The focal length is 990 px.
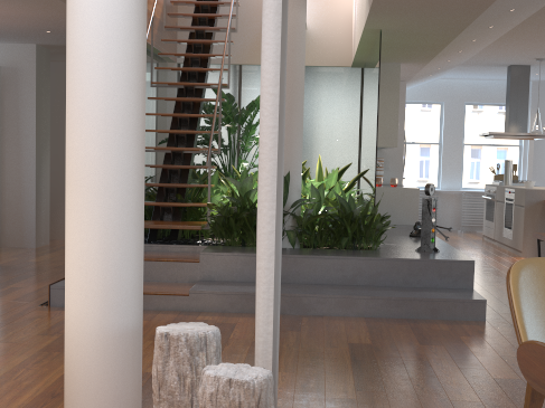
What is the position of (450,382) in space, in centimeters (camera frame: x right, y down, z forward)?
(89, 89, 490)

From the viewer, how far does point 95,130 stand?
3993 millimetres

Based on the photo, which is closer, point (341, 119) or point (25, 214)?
point (25, 214)

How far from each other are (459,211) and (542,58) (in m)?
4.21

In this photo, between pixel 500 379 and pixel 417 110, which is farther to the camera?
pixel 417 110

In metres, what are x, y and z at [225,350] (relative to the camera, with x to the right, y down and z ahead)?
(-0.27, 0.83, 5.60)

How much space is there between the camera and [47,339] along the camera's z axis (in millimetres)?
5798

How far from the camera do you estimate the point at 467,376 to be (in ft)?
16.6

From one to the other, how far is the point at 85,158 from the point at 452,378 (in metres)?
2.22

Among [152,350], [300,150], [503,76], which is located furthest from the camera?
[503,76]

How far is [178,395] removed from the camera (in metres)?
3.75

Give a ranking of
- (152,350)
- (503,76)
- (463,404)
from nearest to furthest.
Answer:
(463,404) → (152,350) → (503,76)

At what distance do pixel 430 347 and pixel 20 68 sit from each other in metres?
7.21

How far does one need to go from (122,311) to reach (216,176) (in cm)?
547

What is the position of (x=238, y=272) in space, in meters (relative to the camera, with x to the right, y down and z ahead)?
(-0.26, 0.52, 7.59)

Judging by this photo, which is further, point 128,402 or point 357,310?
point 357,310

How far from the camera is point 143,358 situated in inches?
209

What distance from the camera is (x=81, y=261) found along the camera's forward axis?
403 cm

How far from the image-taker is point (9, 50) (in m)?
11.5

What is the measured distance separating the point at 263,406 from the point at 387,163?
36.3 feet

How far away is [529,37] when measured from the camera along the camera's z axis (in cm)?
1113

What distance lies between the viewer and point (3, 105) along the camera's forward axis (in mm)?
11515

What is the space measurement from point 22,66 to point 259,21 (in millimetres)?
2919
